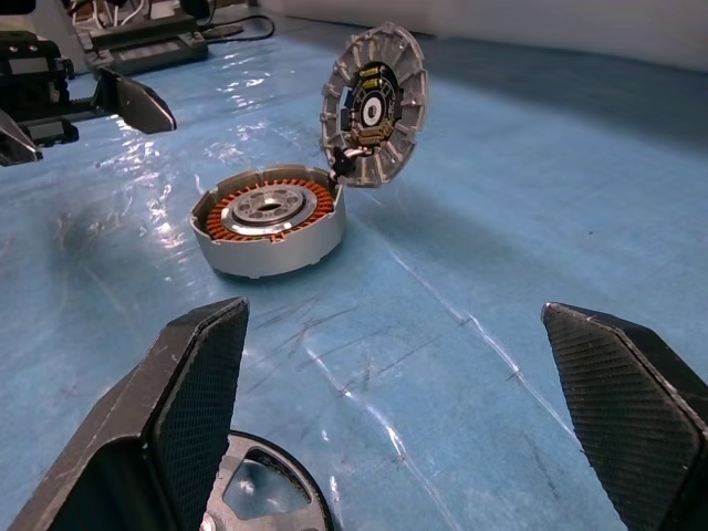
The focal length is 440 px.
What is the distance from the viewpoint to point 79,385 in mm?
211

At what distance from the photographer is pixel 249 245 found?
23.7 cm

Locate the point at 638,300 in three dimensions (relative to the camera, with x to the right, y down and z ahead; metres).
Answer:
(0.144, 0.015, 0.215)

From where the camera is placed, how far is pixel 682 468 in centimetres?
6.1

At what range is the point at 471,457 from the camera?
0.537 feet

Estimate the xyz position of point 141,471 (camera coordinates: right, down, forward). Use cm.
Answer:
(-2.8, 2.7, 5.9)

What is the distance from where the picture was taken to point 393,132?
0.239 m

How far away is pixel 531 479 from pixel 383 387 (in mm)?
66

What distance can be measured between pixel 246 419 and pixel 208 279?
0.109 meters

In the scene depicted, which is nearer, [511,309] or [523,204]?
[511,309]

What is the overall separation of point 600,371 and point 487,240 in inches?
7.70

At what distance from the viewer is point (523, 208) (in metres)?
0.293

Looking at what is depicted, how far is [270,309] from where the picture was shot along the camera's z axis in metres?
0.240

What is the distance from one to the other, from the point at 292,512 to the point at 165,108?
0.742 ft

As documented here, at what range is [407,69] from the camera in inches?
8.95

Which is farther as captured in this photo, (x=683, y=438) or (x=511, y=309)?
(x=511, y=309)

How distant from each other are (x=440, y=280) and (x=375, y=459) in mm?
111

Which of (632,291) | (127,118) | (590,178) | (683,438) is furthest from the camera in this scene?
(590,178)

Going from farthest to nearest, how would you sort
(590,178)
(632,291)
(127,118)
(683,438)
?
(590,178) → (127,118) → (632,291) → (683,438)

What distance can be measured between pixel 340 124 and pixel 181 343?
0.742 feet

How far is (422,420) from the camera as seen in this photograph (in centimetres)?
17.8

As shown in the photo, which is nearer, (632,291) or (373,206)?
(632,291)

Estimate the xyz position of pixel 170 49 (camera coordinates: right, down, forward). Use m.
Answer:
(-0.327, -0.409, 0.803)
